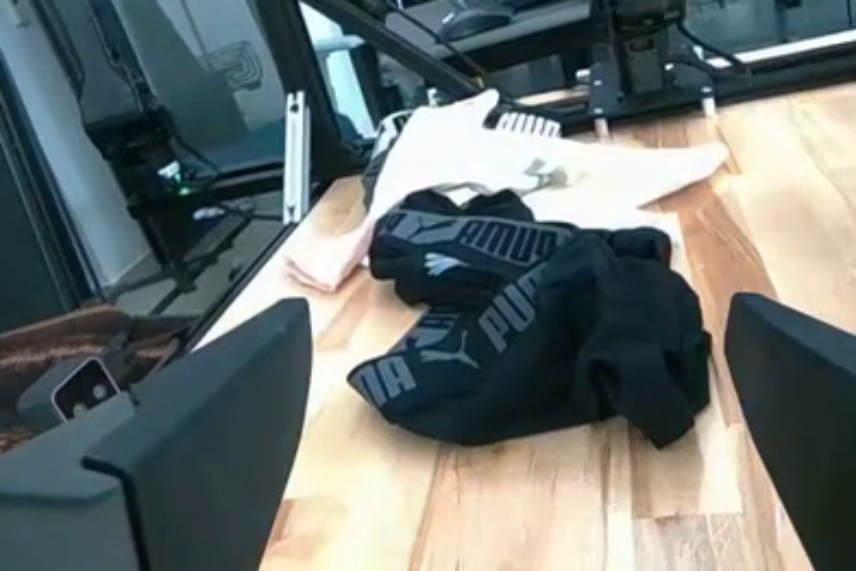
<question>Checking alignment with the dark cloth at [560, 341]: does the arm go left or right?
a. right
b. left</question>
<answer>a</answer>
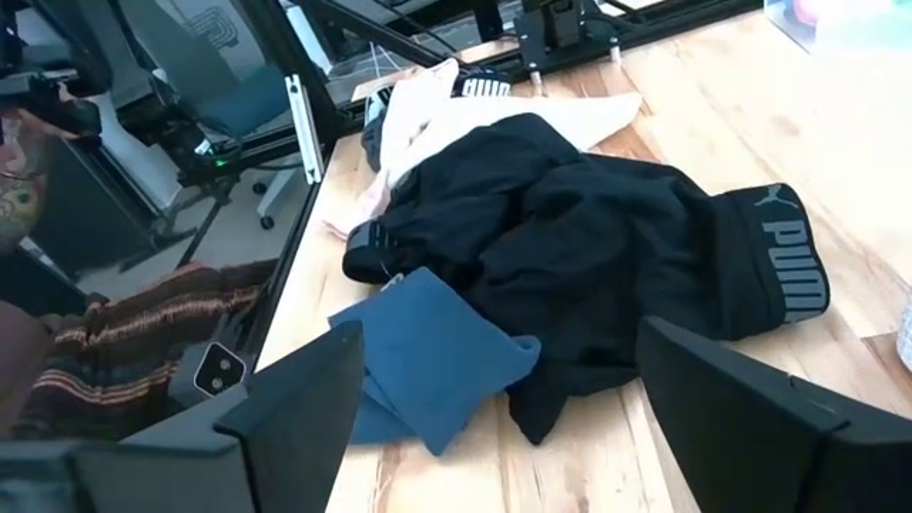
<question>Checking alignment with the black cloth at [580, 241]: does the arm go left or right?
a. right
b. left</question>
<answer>a</answer>
